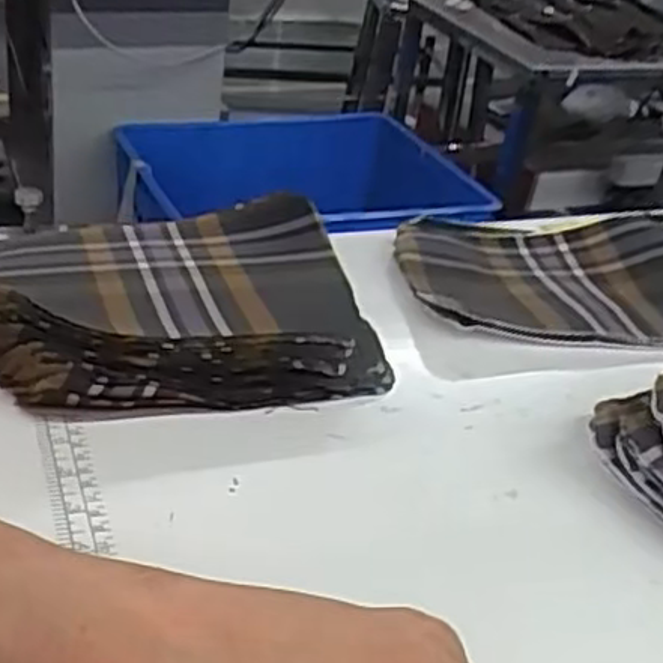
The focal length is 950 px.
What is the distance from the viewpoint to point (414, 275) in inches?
23.69

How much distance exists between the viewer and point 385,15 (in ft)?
8.019

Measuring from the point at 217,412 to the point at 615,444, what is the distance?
185mm

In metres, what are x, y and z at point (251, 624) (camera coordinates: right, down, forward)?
(-0.016, 0.060, 0.190)

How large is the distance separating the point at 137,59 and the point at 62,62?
135 mm

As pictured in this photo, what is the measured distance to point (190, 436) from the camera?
1.545 feet

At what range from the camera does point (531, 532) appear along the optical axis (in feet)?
1.435

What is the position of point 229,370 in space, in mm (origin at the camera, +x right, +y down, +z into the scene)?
(-51, 20, 466)

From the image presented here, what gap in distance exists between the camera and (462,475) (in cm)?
46.5

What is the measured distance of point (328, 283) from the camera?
1.751 feet

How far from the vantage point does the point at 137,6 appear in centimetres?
166.5

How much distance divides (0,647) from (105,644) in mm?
25

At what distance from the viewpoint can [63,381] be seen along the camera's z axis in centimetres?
43.3

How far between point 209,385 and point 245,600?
26.8cm

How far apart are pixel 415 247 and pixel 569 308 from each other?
0.327 ft

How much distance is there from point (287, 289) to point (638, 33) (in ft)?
4.563

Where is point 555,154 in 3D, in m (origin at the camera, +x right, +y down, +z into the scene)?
(0.573, -0.454, 2.711)

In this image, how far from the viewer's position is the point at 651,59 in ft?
5.828
